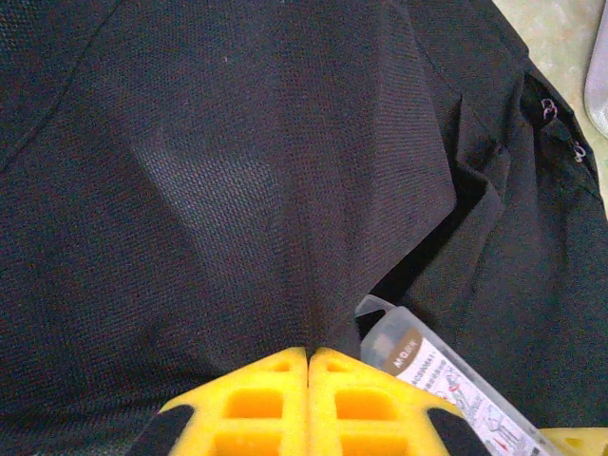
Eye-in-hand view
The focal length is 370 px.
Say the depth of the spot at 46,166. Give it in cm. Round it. 12 cm
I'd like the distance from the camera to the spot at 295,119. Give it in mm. 123 mm
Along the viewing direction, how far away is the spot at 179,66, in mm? 122 mm
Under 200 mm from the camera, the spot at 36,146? yes
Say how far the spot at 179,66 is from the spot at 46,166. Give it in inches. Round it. 2 in
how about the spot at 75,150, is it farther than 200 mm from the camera no
